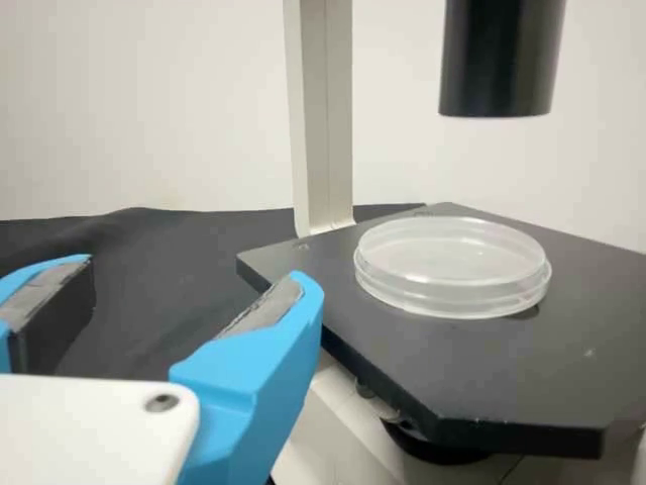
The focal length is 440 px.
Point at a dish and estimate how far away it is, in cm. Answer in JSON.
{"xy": [451, 265], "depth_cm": 21.4}
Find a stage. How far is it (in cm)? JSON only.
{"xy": [525, 375], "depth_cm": 15.0}
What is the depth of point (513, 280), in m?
0.19
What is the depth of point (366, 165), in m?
0.98
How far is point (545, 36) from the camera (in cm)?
17.1
